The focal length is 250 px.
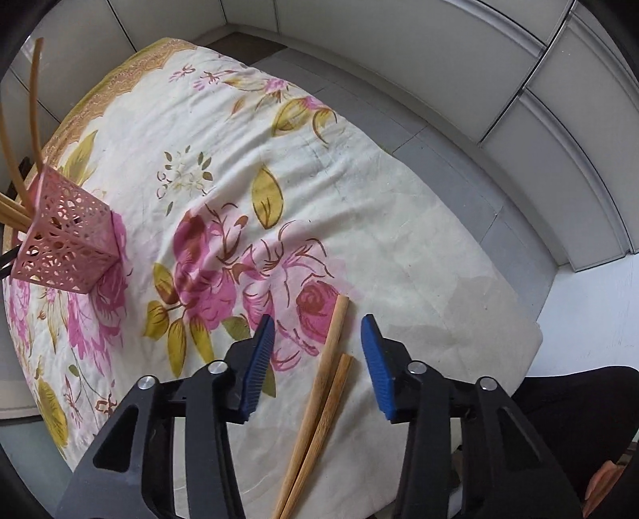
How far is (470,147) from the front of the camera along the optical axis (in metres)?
0.483

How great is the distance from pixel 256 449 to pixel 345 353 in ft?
0.318

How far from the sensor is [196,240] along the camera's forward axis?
16.8 centimetres

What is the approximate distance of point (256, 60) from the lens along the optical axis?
645mm

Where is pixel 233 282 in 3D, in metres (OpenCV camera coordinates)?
(-0.059, 0.015, 0.160)

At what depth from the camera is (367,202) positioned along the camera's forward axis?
0.167 metres

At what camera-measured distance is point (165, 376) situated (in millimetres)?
145

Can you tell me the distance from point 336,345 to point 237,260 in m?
0.087

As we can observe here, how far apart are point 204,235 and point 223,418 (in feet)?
0.454

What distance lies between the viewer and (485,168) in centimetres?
50.0

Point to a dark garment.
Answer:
(579, 419)

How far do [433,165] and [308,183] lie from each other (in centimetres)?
49.1

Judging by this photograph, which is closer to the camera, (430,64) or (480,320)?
(480,320)

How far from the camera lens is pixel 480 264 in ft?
0.505

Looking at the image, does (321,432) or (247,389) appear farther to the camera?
(321,432)

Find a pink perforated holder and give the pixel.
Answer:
(68,243)

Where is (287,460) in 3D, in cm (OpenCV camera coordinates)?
(-2.2, 13.9, 13.0)

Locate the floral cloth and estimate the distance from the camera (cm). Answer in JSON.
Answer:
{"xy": [224, 159], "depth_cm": 18.2}

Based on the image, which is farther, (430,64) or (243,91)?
(430,64)

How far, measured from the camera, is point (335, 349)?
145 millimetres
